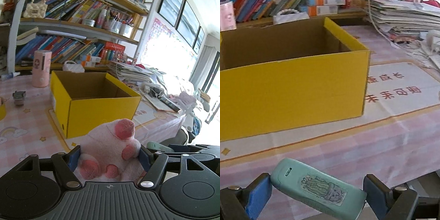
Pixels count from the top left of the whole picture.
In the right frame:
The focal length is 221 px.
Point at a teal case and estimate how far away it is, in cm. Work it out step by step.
Pixel: (318, 191)
Edge pixels: (309, 206), (324, 173)
Span in the image = sqrt((324 - 309)^2 + (206 - 173)^2) = 36 px
Real span ≈ 2.1 cm
Depth = focal length * real span / span in the image = 221 * 2.1 / 36 = 12.9 cm
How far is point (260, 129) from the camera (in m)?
0.327
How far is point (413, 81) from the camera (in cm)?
45.9
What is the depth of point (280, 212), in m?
0.368
